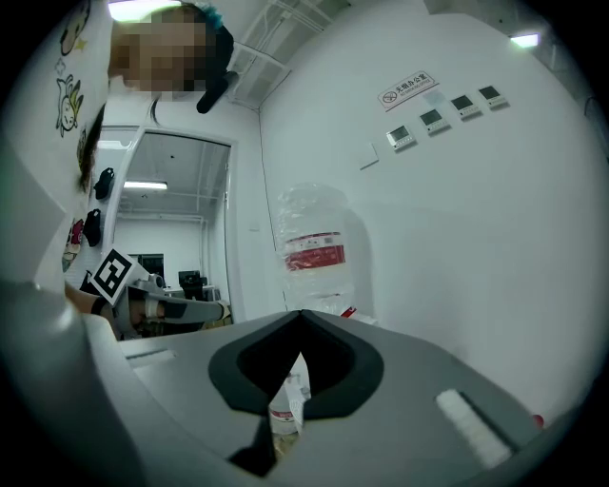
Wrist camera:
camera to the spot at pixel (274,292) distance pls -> Maybe 103.5 centimeters.
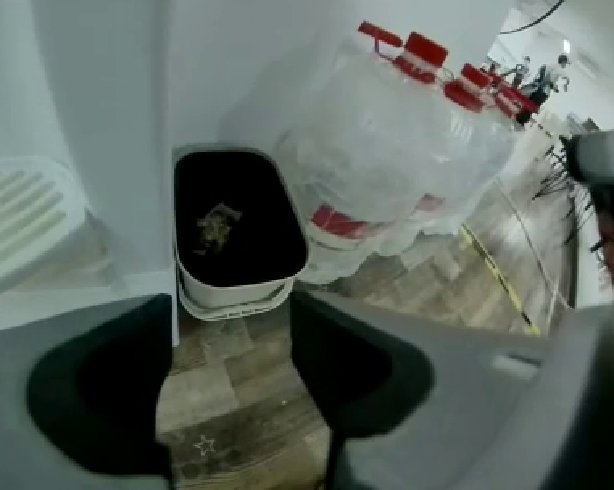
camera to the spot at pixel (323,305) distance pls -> Maybe 8.9 centimeters.
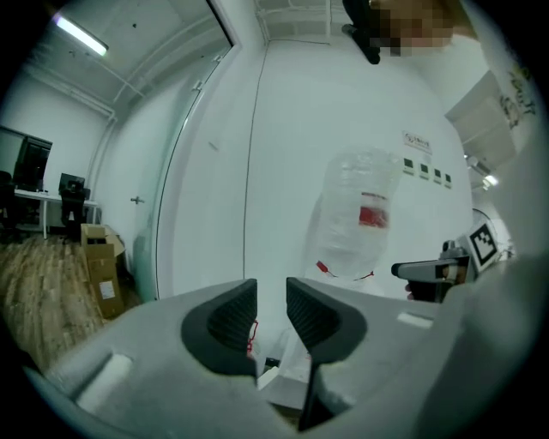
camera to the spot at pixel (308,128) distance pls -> Maybe 63.1 centimeters.
